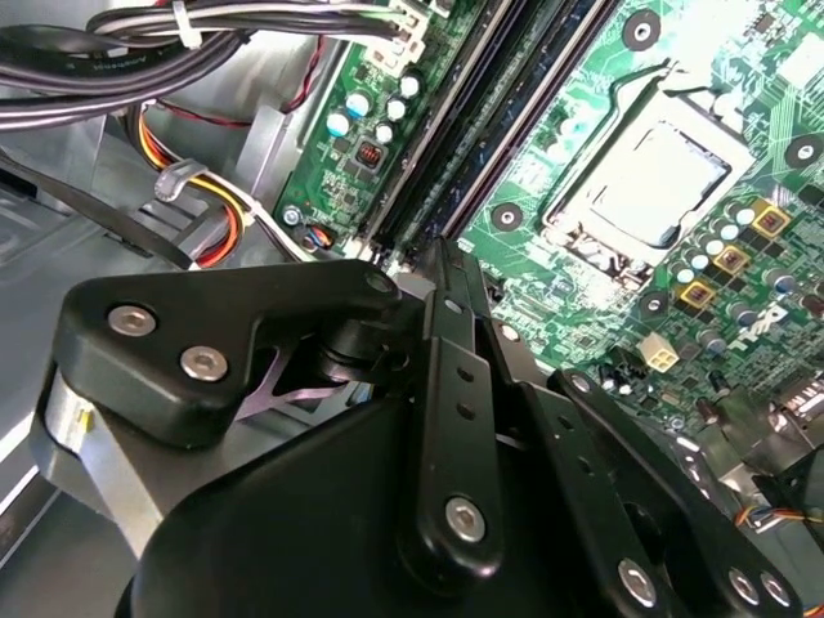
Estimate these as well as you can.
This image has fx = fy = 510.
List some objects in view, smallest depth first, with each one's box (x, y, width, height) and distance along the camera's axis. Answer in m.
1. black cable bundle: [0, 0, 395, 131], 0.127 m
2. white power connector: [364, 0, 66, 77], 0.150 m
3. green motherboard: [277, 0, 206, 255], 0.178 m
4. green motherboard: [460, 0, 364, 430], 0.187 m
5. multicolored wire bundle: [124, 107, 190, 161], 0.188 m
6. multicolored wire bundle: [308, 225, 25, 25], 0.203 m
7. multicolored wire bundle: [734, 506, 90, 21], 0.203 m

